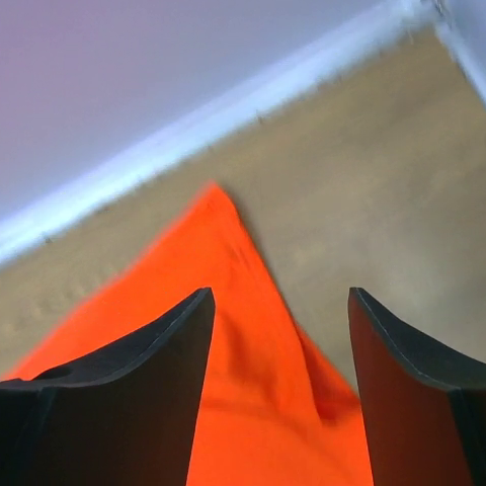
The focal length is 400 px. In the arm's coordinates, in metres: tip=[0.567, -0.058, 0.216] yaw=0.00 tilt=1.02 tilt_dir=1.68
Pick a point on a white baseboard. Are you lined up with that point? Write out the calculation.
White baseboard: pixel (379, 25)
Where the gripper would land, going straight down: (330, 299)
Error right in the picture ≈ 0.052 m
Error up in the picture ≈ 0.252 m
Picture right, in the arm's axes = (cos(yaw), sin(yaw)) = (cos(0.00), sin(0.00)) = (1.000, 0.000)
Picture up, in the arm's axes = (-sin(yaw), cos(yaw)) = (0.000, 1.000)
Move = error right · picture right + error up · picture up = 0.052 · (1.000, 0.000) + 0.252 · (0.000, 1.000) = (0.052, 0.252) m
Goal = tip + move = (0.567, -0.058) + (0.052, 0.252) = (0.619, 0.194) m
Distance to move = √(0.052² + 0.252²) = 0.257 m
Lined up (within 0.02 m)? 0.257 ≥ 0.02, so no
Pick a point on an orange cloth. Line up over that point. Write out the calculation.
Orange cloth: pixel (279, 422)
Where the gripper would land, going straight down: (330, 299)
Error right in the picture ≈ -0.046 m
Error up in the picture ≈ -0.104 m
Picture right, in the arm's axes = (cos(yaw), sin(yaw)) = (cos(0.00), sin(0.00)) = (1.000, 0.000)
Picture up, in the arm's axes = (-sin(yaw), cos(yaw)) = (0.000, 1.000)
Move = error right · picture right + error up · picture up = -0.046 · (1.000, 0.000) + (-0.104) · (0.000, 1.000) = (-0.046, -0.104) m
Goal = tip + move = (0.567, -0.058) + (-0.046, -0.104) = (0.521, -0.162) m
Distance to move = √((-0.046)² + (-0.104)²) = 0.114 m
Lined up to begin with (within 0.02 m)? 0.114 ≥ 0.02, so no
